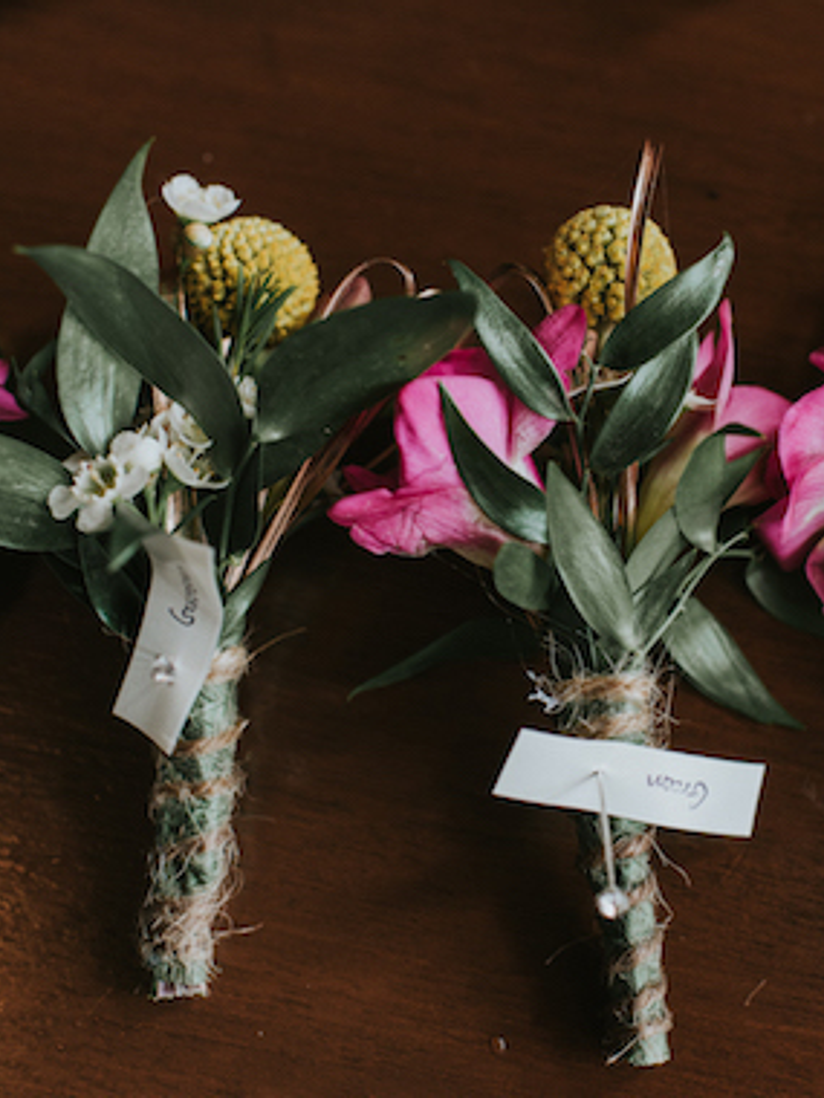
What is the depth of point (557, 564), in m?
0.412
